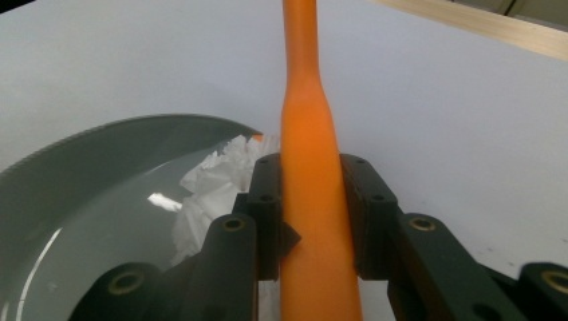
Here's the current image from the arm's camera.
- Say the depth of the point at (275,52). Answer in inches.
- Approximately 10.2 inches.
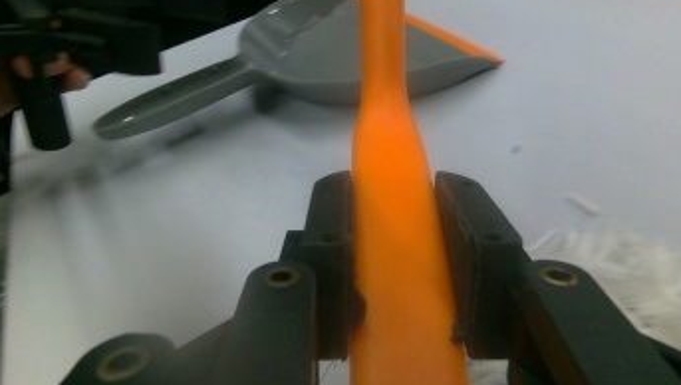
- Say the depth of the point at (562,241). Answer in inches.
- Approximately 7.5 inches.
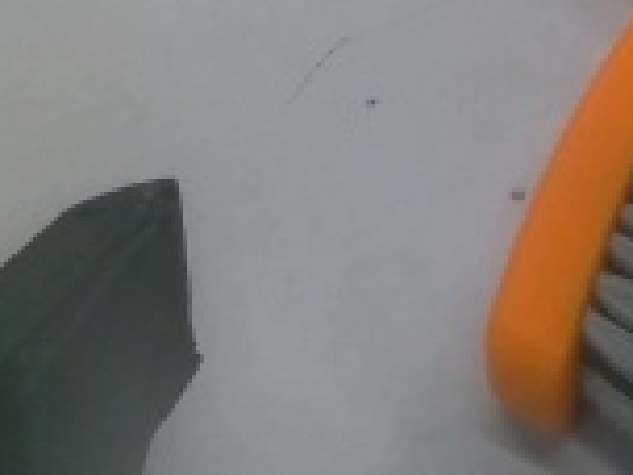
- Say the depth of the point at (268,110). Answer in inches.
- Approximately 8.5 inches.
